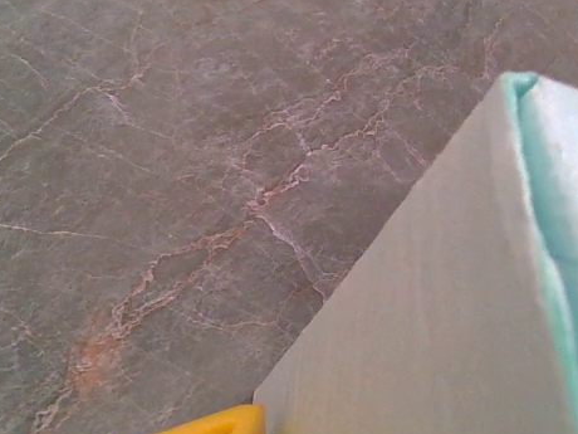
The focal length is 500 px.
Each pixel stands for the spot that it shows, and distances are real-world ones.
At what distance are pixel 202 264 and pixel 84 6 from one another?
107 millimetres

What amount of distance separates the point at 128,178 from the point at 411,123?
0.367ft

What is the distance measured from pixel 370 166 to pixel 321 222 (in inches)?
1.32

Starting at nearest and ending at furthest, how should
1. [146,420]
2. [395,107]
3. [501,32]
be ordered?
[146,420] → [395,107] → [501,32]

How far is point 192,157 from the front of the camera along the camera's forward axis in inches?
6.16

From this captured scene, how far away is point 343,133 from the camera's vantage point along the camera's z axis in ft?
0.60

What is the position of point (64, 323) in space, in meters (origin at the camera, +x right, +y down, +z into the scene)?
(-0.054, 0.026, 0.119)

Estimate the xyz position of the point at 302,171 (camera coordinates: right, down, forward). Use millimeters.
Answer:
(5, -15, 167)

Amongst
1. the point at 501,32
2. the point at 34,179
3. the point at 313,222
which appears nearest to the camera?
the point at 34,179

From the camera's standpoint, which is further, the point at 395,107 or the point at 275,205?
the point at 395,107

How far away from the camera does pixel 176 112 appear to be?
0.16 meters

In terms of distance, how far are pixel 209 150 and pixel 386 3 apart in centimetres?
13.5

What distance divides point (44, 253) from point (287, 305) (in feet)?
0.21

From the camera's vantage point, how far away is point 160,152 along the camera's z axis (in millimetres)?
154

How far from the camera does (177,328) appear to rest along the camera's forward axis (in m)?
0.13

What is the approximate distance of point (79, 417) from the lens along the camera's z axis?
110 mm

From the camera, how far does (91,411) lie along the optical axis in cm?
11.1

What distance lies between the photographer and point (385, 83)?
206mm

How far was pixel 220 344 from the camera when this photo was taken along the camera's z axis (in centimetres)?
12.8

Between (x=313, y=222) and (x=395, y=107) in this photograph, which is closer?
(x=313, y=222)

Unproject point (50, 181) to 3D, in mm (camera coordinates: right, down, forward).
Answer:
(-65, -10, 138)

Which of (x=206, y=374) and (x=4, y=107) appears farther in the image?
(x=4, y=107)

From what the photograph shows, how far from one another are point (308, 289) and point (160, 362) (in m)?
0.05
